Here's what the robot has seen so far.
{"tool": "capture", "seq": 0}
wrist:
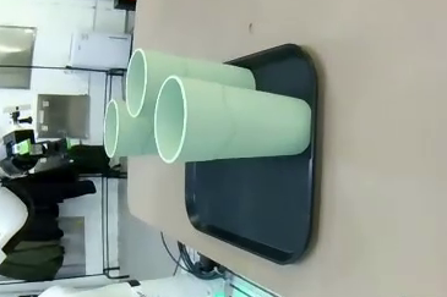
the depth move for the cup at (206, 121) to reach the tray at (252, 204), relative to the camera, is farther
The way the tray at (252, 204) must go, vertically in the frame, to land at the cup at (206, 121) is up.
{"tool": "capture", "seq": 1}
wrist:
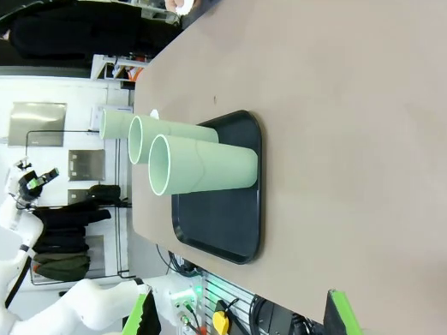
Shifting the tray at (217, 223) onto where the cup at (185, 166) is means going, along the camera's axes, 3.3 centimeters to the left, 8.3 centimeters up and 20.3 centimeters back.
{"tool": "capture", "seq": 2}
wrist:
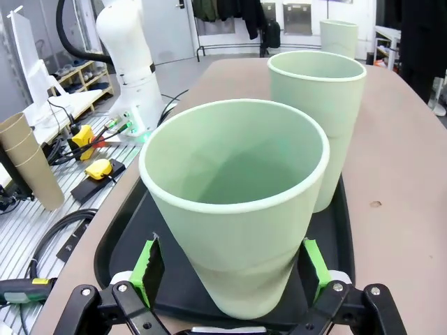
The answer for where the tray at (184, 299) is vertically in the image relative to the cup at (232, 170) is down.
